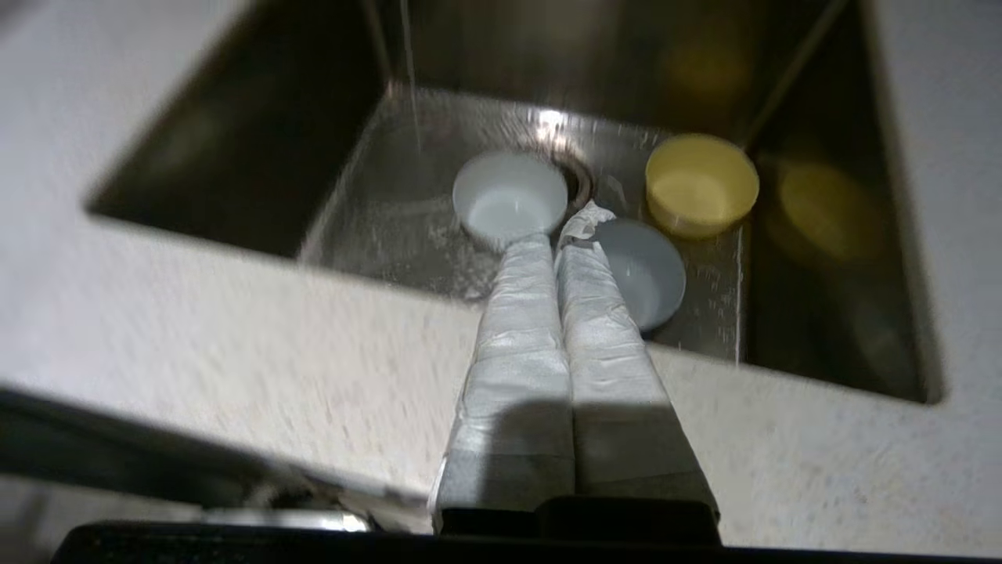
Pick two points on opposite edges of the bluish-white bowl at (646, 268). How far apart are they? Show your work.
True size ~ 11.9 cm
Endpoints: (620, 218), (671, 317)
Size in the image = sqrt((671 - 620)**2 + (317 - 218)**2) = 111 px
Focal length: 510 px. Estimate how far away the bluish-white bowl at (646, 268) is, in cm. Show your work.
Depth = focal length * true size / size in the image = 510 * 11.9 / 111 = 54.7 cm
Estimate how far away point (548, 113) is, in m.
0.634
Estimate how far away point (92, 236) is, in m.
0.290
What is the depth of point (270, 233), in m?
0.491
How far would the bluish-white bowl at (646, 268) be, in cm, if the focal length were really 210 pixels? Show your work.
Depth = focal length * true size / size in the image = 210 * 11.9 / 111 = 22.5 cm
